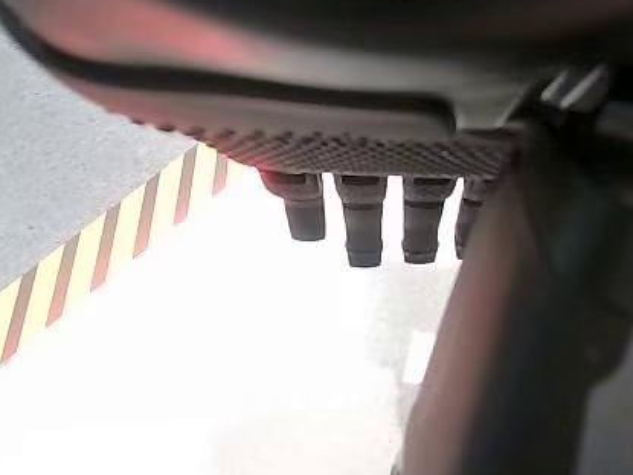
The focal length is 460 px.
**Question:** Compute the depth of point [324, 101] in camera coordinates. Tell me briefly.
**Answer:** Around 6.4 centimeters.

**Question:** Where along the depth axis is point [93, 350], counting from the camera? Tell me briefly.
**Answer:** 54.9 centimeters, roughly.

**Question:** Say how far point [90, 378] is from point [189, 135]. Tell me briefly.
**Answer:** approx 53.4 centimeters

**Question:** I want to know how far point [93, 350] is from point [119, 344]. Tell me briefly.
**Answer:** ~2.9 centimeters

**Question:** Of the two, point [189, 135] and point [119, 344], which one is farther back? Tell me briefly.
**Answer:** Point [119, 344] is deeper.

**Question:** the camera and point [261, 336] less than 90 centimeters apart?
**Answer:** Yes

